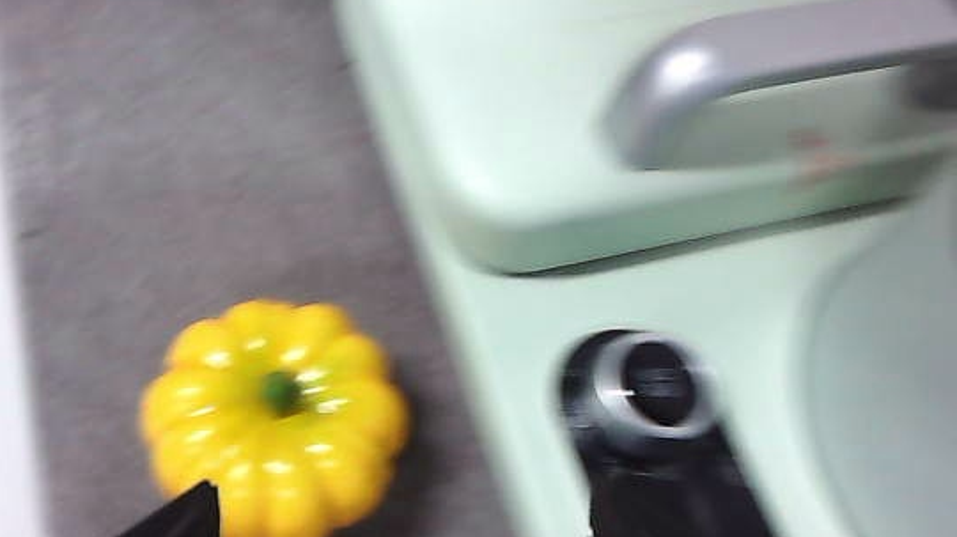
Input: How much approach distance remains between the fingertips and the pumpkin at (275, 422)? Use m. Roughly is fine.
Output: 0.11 m
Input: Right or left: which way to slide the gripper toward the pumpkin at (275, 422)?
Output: Left
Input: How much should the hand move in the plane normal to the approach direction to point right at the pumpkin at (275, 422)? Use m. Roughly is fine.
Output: Left by 0.04 m, then down by 0.04 m
